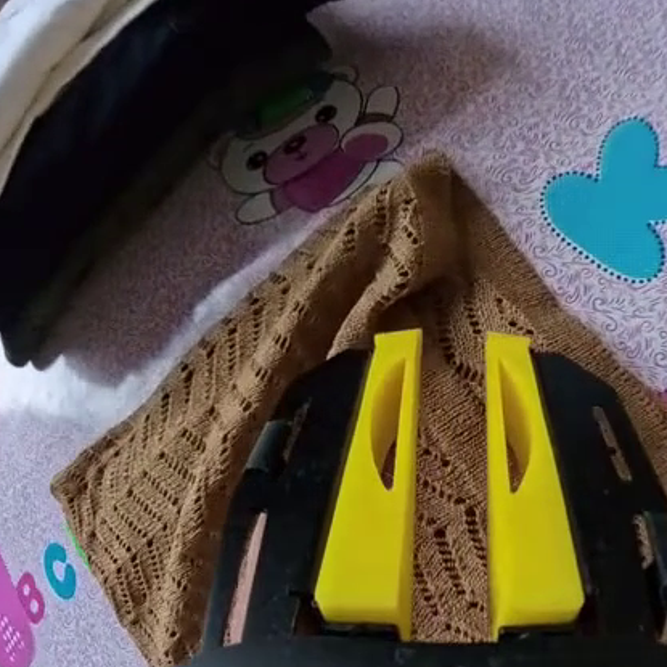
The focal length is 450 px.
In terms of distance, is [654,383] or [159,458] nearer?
[654,383]

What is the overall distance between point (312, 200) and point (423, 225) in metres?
0.10

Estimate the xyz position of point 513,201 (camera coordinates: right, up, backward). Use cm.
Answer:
(9.7, 7.5, -23.1)

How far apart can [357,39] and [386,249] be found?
0.21 meters

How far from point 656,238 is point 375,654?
0.783ft

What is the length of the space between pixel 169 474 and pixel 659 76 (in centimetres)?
38.7

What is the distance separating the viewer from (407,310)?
0.716ft

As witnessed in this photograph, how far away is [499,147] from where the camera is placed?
24.3cm

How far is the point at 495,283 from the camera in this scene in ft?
0.70

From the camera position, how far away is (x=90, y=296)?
347mm

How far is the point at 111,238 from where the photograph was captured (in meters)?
0.33

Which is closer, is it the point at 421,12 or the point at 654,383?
the point at 654,383

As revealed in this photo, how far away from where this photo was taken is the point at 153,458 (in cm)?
25.3

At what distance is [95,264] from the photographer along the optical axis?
0.35 meters

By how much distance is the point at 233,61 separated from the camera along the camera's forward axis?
0.26m

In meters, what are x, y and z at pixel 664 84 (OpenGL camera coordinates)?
(0.200, 0.167, -0.210)

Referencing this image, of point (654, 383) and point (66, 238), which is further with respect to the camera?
point (66, 238)

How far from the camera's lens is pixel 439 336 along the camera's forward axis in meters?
0.21

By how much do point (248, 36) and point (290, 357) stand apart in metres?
0.19

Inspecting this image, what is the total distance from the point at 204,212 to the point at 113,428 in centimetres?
15.5

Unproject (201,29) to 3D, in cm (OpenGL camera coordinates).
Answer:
(-8.5, 16.8, -22.5)
